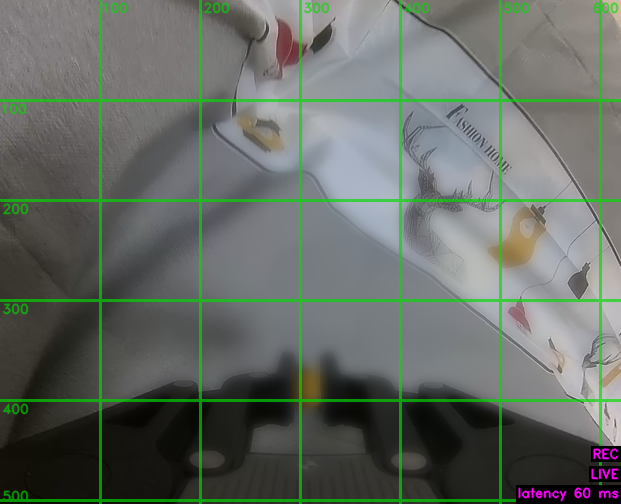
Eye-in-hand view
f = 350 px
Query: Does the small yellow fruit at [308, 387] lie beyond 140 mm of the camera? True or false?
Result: True
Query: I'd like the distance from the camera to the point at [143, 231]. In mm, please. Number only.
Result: 221
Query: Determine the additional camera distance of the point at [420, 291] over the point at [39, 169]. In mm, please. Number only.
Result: 283
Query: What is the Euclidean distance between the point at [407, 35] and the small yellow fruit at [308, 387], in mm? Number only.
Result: 377
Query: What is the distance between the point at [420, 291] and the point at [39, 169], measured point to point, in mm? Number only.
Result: 356
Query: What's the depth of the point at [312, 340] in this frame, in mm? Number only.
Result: 260
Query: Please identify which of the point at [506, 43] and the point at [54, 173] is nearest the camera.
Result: point at [54, 173]
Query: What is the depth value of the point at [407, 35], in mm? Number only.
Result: 328
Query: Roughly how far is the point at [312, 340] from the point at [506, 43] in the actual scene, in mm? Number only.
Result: 402
